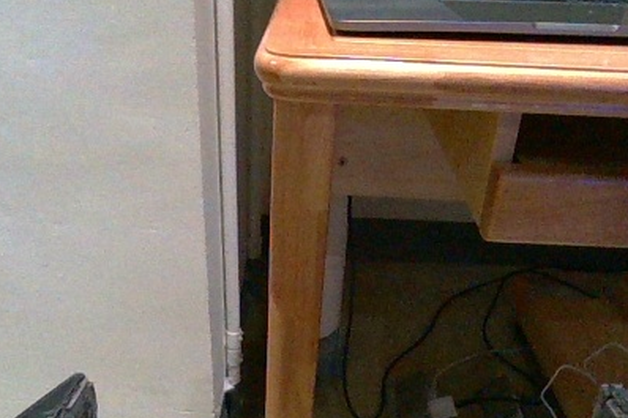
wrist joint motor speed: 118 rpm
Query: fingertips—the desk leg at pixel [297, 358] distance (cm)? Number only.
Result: 36.6
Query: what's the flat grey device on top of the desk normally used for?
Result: computer work like typing and browsing
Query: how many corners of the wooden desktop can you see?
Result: you can see one corner of the desktop.
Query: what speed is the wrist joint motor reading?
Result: the wrist joint motor is reading 118 rpm.
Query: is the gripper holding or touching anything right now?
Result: no, the gripper looks empty and isn't touching anything.
